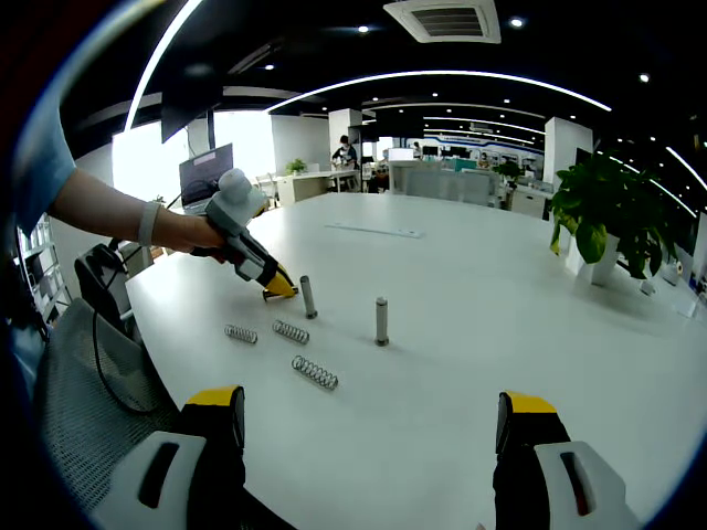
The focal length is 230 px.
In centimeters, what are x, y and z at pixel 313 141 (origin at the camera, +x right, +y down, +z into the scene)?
(-129.0, -351.9, 503.9)

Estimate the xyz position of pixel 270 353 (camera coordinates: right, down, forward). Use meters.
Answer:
(-0.110, 0.084, 0.250)

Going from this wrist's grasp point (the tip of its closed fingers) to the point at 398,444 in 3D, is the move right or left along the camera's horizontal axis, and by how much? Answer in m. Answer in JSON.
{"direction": "right", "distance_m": 0.023}

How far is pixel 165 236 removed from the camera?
22.5 centimetres

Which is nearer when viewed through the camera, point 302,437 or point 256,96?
point 302,437

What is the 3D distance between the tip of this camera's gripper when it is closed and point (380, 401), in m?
0.085

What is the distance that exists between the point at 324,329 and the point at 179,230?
0.781 feet

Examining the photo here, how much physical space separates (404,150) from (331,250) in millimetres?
2767

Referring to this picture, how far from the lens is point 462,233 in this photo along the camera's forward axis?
600 millimetres

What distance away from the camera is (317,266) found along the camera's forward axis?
44.7 centimetres

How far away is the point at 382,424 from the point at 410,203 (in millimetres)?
923

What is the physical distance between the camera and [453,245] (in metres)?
0.520

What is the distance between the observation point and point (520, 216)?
829 mm

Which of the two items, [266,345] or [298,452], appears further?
[266,345]

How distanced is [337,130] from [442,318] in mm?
5600

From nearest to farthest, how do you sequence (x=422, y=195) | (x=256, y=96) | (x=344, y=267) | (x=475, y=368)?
(x=475, y=368) → (x=344, y=267) → (x=422, y=195) → (x=256, y=96)

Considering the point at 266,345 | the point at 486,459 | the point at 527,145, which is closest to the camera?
the point at 486,459

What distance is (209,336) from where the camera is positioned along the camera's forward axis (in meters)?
0.271

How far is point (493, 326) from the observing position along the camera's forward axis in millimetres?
273

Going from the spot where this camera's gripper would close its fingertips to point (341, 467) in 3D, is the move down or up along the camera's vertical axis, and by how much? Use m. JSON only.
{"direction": "down", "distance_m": 0.082}

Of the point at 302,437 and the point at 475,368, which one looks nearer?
the point at 302,437

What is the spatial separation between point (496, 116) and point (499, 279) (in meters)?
6.291

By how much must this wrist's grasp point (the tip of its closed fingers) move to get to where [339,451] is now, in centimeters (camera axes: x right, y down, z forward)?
(-2.4, 7.4, 2.7)

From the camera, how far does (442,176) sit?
107.1 centimetres

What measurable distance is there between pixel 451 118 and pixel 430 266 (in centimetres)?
625.6

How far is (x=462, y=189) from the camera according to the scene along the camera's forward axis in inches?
40.88

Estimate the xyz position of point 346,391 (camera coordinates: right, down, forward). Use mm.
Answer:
(-17, 105, 207)
